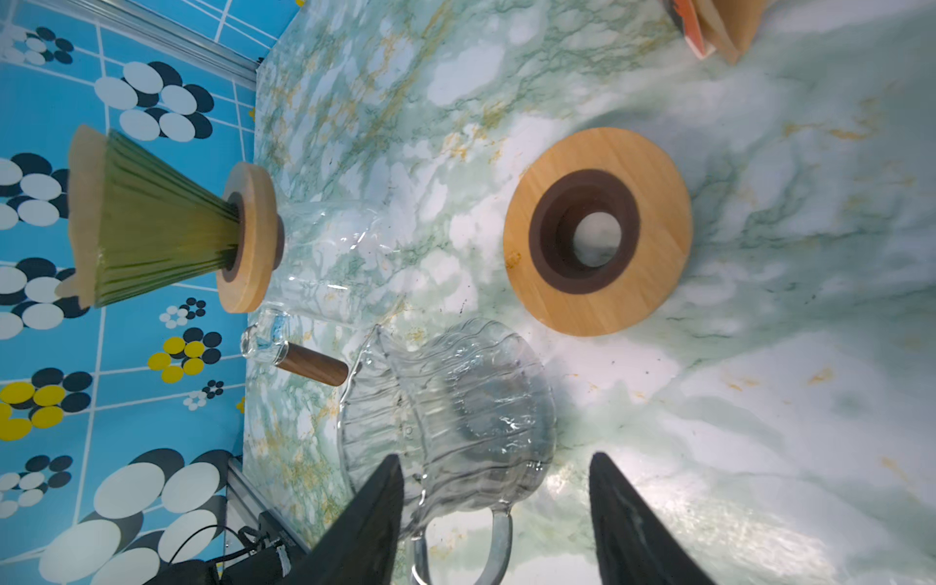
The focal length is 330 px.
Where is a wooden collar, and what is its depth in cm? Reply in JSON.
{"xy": [251, 239], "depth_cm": 20.4}
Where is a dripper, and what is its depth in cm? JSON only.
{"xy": [158, 227], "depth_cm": 17.7}
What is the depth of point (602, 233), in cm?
18.8
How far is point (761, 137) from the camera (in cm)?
14.5
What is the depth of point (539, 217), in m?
0.183
